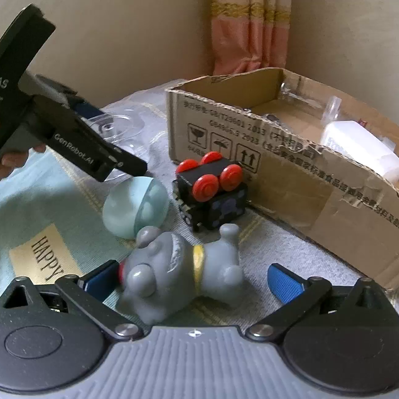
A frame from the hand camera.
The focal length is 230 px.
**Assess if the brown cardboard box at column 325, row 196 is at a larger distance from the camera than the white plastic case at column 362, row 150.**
no

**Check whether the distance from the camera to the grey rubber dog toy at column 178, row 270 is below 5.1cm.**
no

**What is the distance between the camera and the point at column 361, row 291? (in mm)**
68mm

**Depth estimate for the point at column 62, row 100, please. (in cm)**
17.1cm

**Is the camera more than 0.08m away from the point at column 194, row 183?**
yes

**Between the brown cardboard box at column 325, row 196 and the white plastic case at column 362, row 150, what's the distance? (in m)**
0.093m

